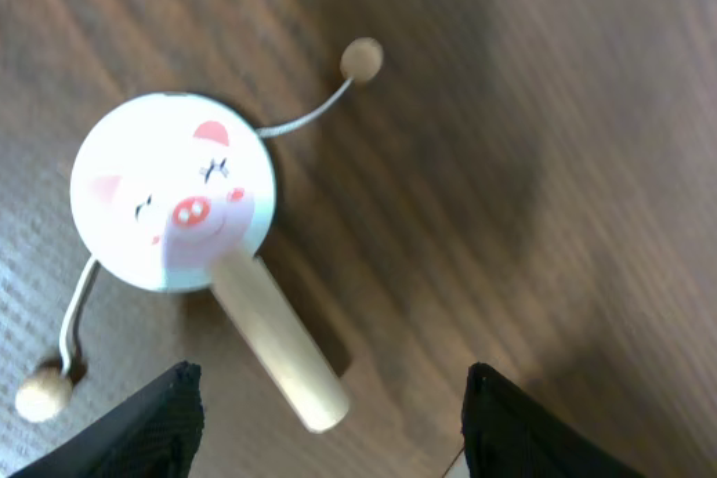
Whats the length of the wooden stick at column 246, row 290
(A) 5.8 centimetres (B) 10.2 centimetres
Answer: (A) 5.8 centimetres
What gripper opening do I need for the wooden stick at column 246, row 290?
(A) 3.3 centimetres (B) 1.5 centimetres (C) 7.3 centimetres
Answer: (B) 1.5 centimetres
